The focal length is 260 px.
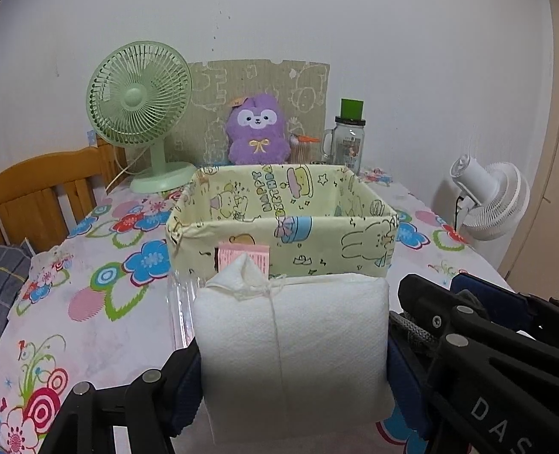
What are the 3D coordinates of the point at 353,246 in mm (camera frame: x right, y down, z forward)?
(62, 16, 217)

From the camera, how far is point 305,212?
357mm

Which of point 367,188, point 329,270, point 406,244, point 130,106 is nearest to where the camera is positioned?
point 329,270

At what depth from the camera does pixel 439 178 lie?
31.58 inches

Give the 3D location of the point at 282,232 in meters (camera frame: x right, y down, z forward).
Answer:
(0.002, 0.004, 0.201)

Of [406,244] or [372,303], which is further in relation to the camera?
[406,244]

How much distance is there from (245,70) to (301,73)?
0.472 ft

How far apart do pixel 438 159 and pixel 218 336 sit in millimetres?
923

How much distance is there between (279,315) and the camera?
0.093m

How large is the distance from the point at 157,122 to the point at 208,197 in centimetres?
24.4

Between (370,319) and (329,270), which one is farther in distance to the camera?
(329,270)

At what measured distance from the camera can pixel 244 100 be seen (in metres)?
0.599

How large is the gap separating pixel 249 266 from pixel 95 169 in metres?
0.748

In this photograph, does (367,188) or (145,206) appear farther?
(145,206)

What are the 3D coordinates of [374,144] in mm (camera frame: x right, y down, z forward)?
(280, -254, 727)

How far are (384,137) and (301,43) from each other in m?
0.370

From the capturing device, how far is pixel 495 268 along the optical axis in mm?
1054

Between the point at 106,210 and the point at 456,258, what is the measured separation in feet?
2.098

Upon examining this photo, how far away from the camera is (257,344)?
0.088 meters

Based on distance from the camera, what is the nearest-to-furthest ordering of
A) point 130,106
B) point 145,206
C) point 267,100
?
point 130,106, point 145,206, point 267,100

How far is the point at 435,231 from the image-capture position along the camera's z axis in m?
0.396

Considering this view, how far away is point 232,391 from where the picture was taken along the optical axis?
8.4 centimetres

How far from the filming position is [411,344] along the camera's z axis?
9.0 centimetres
